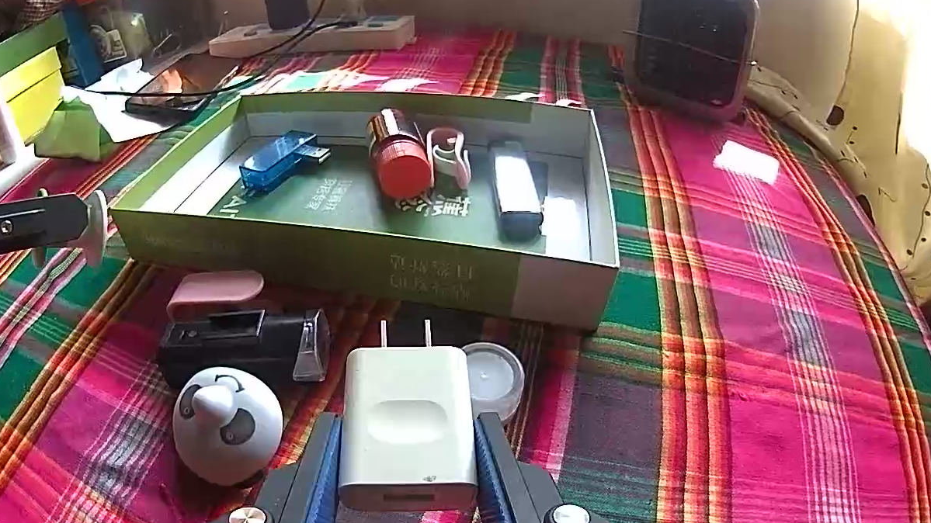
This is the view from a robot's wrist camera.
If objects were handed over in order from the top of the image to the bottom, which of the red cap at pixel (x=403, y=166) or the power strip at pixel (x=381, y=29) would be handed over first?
The power strip
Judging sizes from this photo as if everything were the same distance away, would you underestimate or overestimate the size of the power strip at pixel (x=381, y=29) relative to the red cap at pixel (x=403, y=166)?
Underestimate
